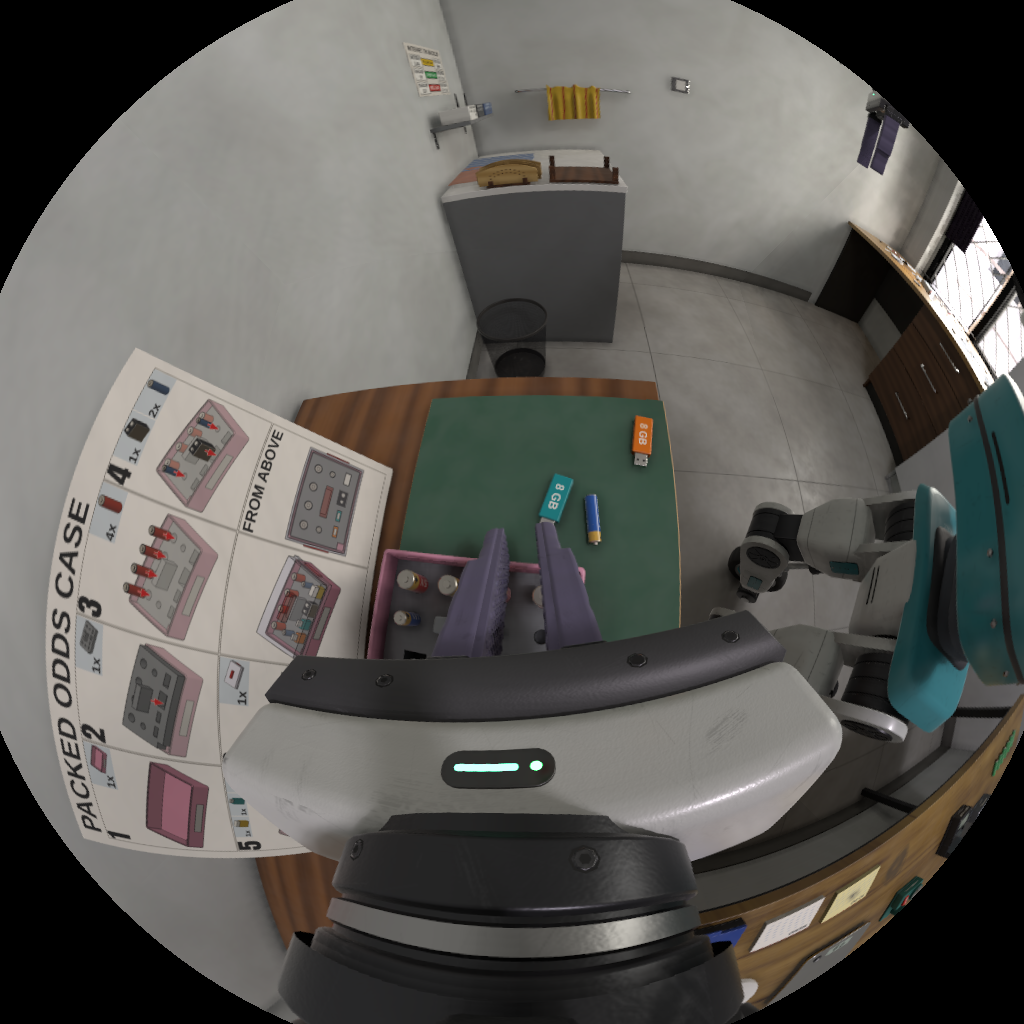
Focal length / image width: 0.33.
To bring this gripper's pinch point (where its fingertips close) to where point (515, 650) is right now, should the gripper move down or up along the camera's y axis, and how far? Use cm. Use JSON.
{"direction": "down", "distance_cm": 8.3}

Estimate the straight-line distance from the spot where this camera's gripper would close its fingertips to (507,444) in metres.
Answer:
0.148

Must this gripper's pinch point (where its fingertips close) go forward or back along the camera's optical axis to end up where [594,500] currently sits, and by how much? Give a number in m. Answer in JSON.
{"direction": "forward", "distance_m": 0.078}

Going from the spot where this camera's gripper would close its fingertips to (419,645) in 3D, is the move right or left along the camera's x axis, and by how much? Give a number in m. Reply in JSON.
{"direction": "left", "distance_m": 0.080}

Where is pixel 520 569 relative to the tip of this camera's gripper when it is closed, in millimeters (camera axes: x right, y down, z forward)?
(0, 23, 41)

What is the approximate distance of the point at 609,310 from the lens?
3.818 ft

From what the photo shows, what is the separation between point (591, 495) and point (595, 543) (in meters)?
0.042

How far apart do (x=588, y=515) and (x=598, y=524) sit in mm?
12

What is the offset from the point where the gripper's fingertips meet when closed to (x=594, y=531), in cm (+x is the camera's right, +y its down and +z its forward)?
(6.3, -0.3, 6.8)

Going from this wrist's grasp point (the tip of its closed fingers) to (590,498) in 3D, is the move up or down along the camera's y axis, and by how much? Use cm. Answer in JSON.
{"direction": "up", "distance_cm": 3.1}

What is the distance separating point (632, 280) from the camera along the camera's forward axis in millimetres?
1499

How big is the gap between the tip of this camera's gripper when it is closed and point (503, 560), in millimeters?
36

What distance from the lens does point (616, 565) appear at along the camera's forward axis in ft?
0.897

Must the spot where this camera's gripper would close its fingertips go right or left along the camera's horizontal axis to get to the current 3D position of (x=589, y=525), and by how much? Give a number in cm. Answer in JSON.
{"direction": "right", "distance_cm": 5.9}

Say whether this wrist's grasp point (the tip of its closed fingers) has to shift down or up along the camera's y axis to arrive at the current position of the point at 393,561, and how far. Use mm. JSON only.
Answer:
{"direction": "down", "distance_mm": 22}

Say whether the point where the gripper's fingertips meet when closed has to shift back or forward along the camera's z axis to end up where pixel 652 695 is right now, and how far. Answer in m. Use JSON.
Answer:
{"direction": "back", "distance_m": 0.152}

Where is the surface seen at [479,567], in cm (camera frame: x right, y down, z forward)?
(-1.5, 2.5, 15.1)

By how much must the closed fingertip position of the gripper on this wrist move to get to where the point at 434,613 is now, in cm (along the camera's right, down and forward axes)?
(-6.8, 6.1, 4.5)

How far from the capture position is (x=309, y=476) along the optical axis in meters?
0.266
